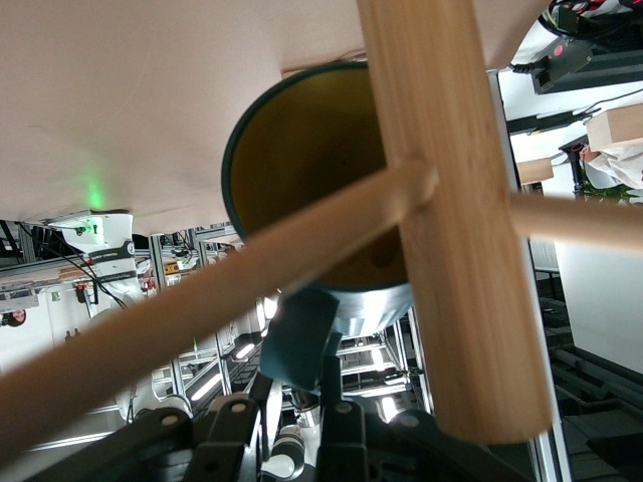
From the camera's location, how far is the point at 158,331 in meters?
0.06

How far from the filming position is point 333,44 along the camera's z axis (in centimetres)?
47.0

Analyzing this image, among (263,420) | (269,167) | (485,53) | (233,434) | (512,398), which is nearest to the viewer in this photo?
(512,398)

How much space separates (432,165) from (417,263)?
2.1 cm

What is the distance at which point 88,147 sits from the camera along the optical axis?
2.115 ft

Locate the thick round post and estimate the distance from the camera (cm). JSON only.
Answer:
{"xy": [452, 201], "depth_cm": 7.5}

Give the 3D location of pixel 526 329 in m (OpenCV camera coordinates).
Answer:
(0.039, 0.016, 0.075)

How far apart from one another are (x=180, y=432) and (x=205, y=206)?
52.40 inches

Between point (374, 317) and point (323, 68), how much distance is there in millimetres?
93

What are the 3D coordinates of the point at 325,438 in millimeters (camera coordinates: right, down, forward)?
(0, 49, 97)

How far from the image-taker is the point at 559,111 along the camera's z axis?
1.00 m

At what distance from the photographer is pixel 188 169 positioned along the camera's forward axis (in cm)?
87.9

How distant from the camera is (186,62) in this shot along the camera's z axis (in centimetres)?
45.0

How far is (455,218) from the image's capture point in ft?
0.25

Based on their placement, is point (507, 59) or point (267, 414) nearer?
point (267, 414)

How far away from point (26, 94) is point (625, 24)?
2.480ft

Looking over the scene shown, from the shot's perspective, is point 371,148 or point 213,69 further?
point 213,69

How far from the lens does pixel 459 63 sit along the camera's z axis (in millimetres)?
75
